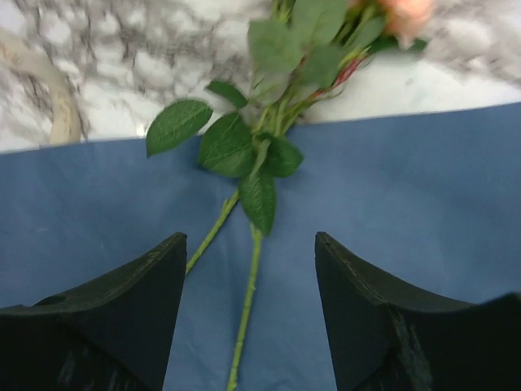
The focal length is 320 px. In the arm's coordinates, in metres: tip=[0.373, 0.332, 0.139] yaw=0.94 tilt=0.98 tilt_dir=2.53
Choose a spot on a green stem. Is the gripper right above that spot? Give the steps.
Green stem: at (257, 236)
Going straight down, the gripper lands at: (258, 237)
Gap right in the image ≈ -0.001 m
Gap up in the image ≈ 0.001 m
Image right, in the arm's axes = (cos(yaw), sin(yaw)) = (cos(0.94), sin(0.94)) = (0.590, 0.808)
Image up, in the arm's axes = (-sin(yaw), cos(yaw)) = (-0.808, 0.590)
Move = gap right × image right + gap up × image up = -0.001 × (0.590, 0.808) + 0.001 × (-0.808, 0.590) = (-0.001, 0.000) m
Target = tip + move = (0.373, 0.332) + (-0.001, 0.000) = (0.372, 0.332) m
Distance to move = √((-0.001)² + 0.000²) = 0.001 m
Lined up (within 0.02 m)? 0.001 < 0.02, so yes
